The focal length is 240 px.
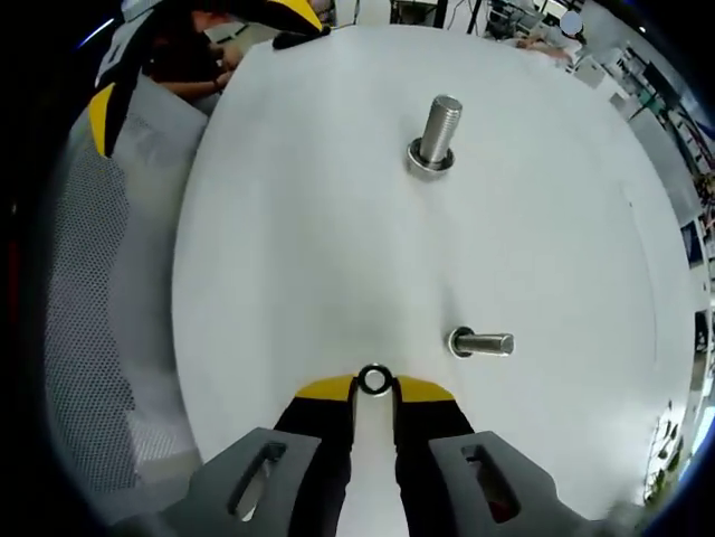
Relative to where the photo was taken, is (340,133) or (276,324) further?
(340,133)

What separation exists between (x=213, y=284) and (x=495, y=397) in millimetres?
217

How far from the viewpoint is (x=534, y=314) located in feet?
0.468

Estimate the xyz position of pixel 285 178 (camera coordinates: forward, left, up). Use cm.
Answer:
(17.0, 6.5, 7.6)

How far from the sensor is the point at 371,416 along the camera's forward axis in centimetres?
12.9

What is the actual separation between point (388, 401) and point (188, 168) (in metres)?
0.291

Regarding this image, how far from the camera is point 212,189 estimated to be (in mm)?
171

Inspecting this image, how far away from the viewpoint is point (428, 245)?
15.5 cm

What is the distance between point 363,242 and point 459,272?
0.222 ft

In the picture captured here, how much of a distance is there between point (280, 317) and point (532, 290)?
18.1 centimetres

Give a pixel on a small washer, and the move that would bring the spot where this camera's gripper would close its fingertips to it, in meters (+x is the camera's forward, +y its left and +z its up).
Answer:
[375,379], offset (-0.001, -0.001, 0.002)

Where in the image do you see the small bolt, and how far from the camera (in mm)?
(484, 341), 103 mm

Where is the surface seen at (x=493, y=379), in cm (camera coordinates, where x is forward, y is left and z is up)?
(13.2, -8.5, -7.1)

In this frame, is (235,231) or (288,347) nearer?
(288,347)

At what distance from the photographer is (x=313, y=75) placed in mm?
213

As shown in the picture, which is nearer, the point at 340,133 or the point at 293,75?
the point at 340,133

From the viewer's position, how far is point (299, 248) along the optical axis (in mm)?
156

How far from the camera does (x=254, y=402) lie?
130 mm

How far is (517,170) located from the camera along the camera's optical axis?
0.174 m
